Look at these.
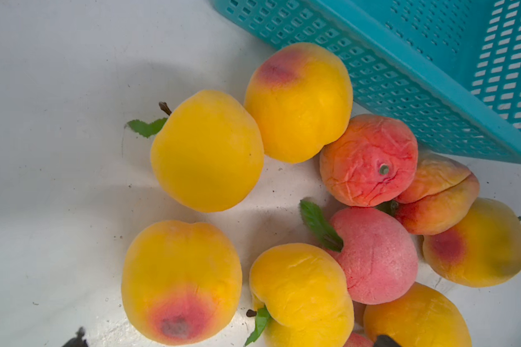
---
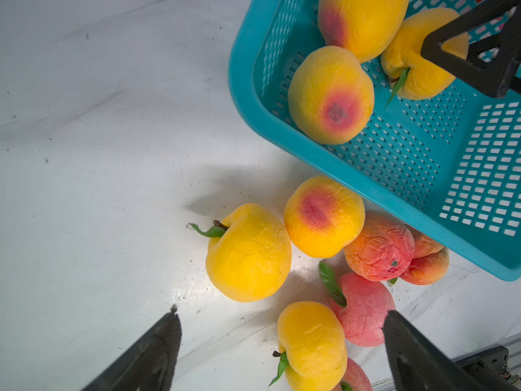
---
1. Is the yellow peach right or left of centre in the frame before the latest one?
left
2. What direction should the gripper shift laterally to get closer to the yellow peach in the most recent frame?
right
